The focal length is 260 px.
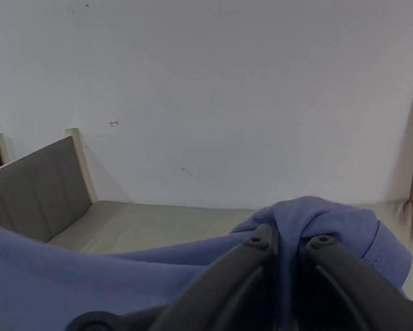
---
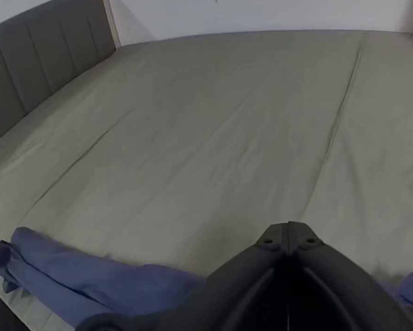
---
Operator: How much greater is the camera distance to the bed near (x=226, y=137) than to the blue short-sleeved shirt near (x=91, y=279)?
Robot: 17.0 cm.
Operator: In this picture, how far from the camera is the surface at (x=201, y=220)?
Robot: 37.2 cm.
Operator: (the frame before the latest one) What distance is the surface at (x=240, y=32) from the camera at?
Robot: 83.8 cm.
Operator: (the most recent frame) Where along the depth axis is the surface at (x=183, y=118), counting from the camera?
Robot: 58.2 cm.
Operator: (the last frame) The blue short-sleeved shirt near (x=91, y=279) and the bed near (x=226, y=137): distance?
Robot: 33.1 cm.
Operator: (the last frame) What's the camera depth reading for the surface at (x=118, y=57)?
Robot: 114.1 cm.
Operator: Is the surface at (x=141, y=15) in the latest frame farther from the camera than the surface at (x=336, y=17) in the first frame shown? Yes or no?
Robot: Yes.
